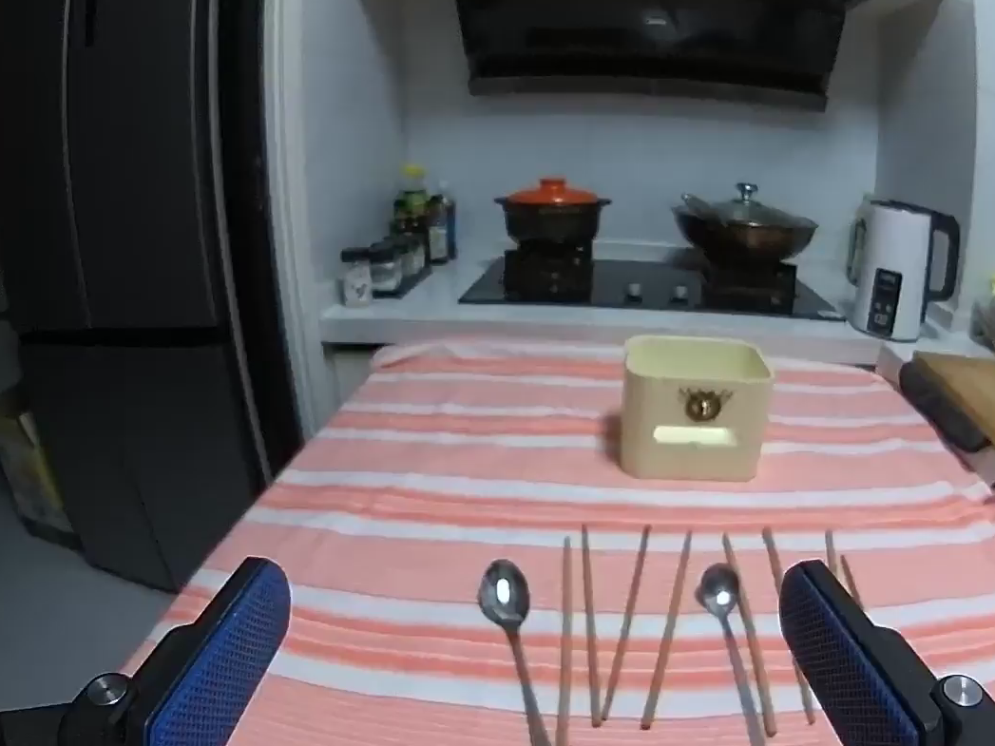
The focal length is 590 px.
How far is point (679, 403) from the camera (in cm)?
59.8
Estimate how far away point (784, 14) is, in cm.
100.8
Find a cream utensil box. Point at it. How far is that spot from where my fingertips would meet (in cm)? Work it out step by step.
Where the fingertips would meet: at (529, 549), depth ≈ 13.1 cm
Cream utensil box: at (697, 396), depth ≈ 59.3 cm
Forward = object depth - fingertip depth = 59.3 - 13.1 = 46.2 cm
Right of the fingertips ≈ 17.3 cm
Down from the fingertips ≈ -3.5 cm
Total distance = sqrt(forward^2 + right^2 + down^2) = sqrt(46.2^2 + 17.3^2 + (-3.5)^2) = 49.5 cm
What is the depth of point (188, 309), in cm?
100.2
